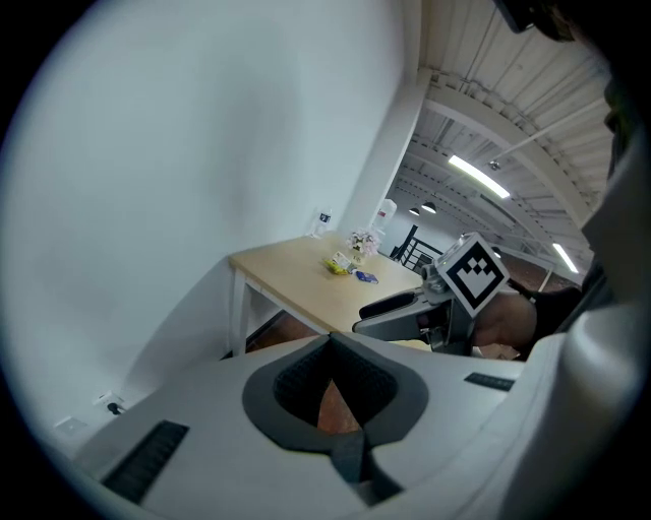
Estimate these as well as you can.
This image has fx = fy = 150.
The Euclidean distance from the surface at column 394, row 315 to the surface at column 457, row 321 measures 3 in.
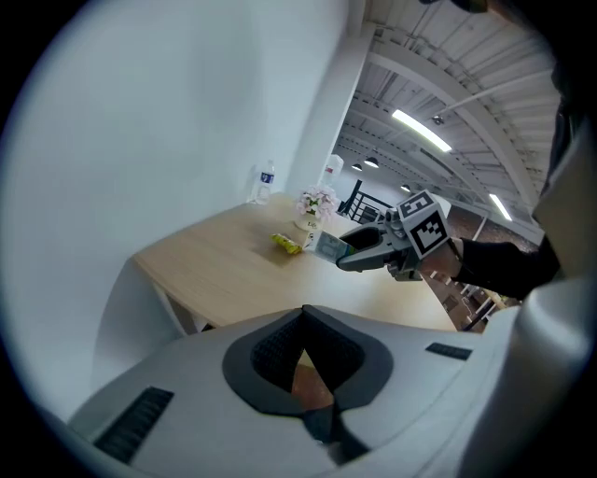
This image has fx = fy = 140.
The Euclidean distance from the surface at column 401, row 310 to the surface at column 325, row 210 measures 16 in.
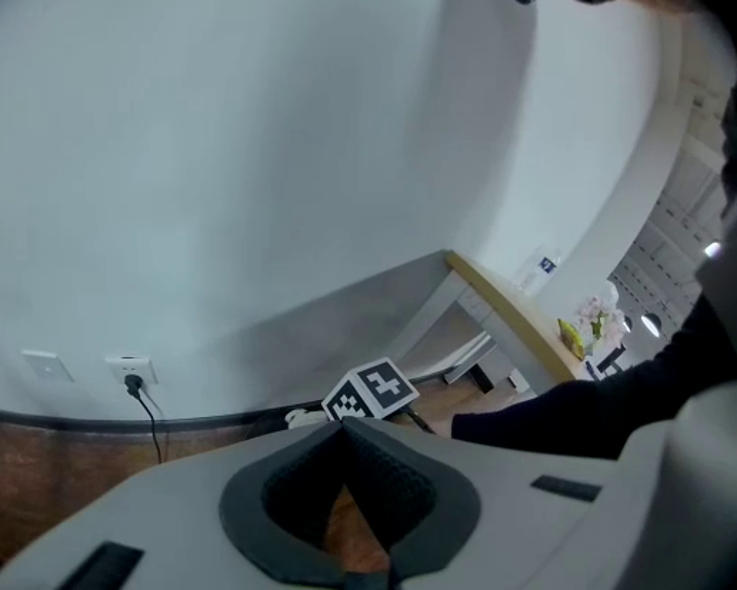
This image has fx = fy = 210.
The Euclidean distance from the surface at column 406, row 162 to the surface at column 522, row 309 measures 14 in.
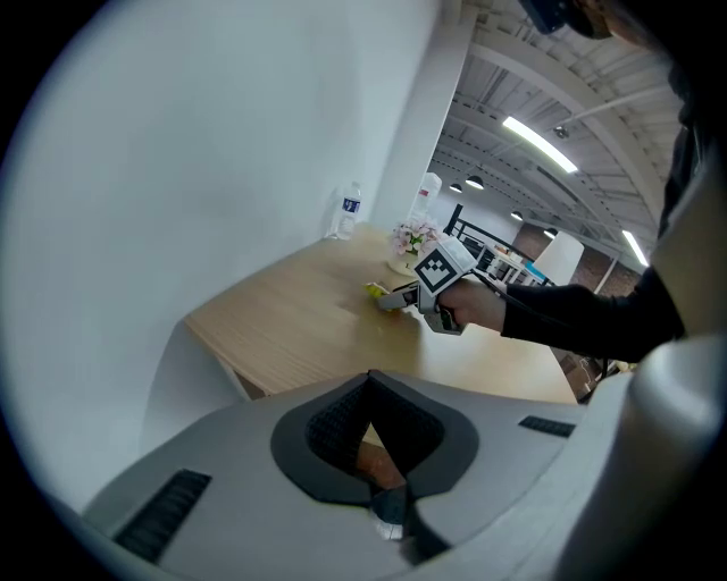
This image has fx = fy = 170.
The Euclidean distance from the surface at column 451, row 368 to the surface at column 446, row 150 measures 228 in.
